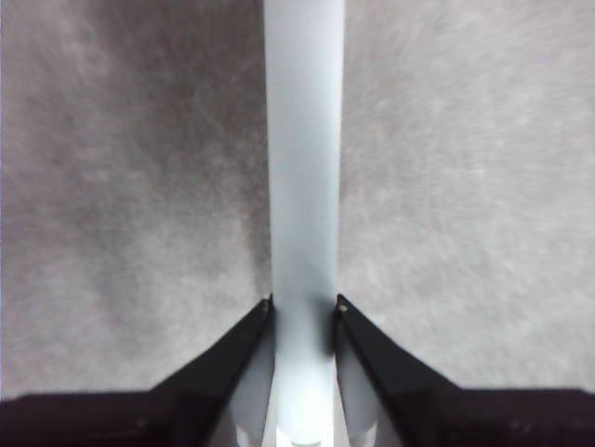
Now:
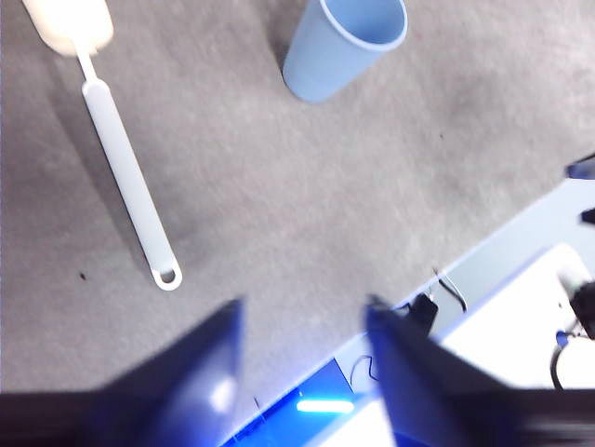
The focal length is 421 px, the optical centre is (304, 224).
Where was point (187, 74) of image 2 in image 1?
[448, 28]
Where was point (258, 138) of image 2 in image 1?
[530, 160]
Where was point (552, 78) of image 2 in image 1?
out of view
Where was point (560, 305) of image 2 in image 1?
out of view
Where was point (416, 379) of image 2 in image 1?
on the gripper
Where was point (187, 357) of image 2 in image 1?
on the gripper
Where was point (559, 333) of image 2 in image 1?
out of view
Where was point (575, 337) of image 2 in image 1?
out of view
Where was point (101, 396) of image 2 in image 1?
on the gripper
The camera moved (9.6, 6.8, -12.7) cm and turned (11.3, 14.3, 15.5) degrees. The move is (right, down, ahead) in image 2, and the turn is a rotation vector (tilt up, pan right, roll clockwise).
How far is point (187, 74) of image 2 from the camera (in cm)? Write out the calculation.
Match in image 1: (448, 28)
Lens distortion: small
Without the rotation = (448, 28) rotated by (-11.3, -14.3, -15.5) degrees = (292, 112)
Shift in x = 292 - 187 = 105 px
Pixels from centre = 292 - 304 = -12 px
Depth = (focal length * move right - pixels from centre * move ahead) / shift = (421 * 9.6 - (-12) * (-12.7)) / 105 = (4041.6 - 152.4) / 105 = 3889.2 / 105 = 37.0 cm
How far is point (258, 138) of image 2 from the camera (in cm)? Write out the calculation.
Match in image 1: (530, 160)
Lens distortion: small
Without the rotation = (530, 160) rotated by (-11.3, -14.3, -15.5) degrees = (395, 206)
Shift in x = 395 - 258 = 137 px
Pixels from centre = 395 - 304 = 91 px
Depth = (focal length * move right - pixels from centre * move ahead) / shift = (421 * 9.6 - 91 * (-12.7)) / 137 = (4041.6 - (-1155.7)) / 137 = 5197.3 / 137 = 37.9 cm
